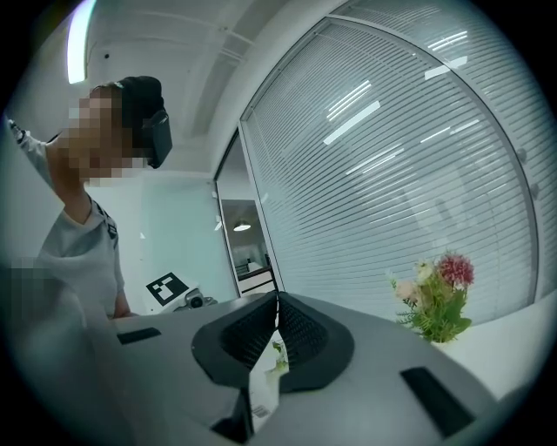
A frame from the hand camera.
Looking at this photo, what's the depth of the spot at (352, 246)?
17.2 in
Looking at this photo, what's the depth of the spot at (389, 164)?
12.4 in
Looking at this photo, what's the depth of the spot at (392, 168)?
12.2 in
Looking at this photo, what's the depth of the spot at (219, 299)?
49.5 in
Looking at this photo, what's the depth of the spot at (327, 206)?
19.7 in
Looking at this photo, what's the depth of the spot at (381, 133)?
12.2 in
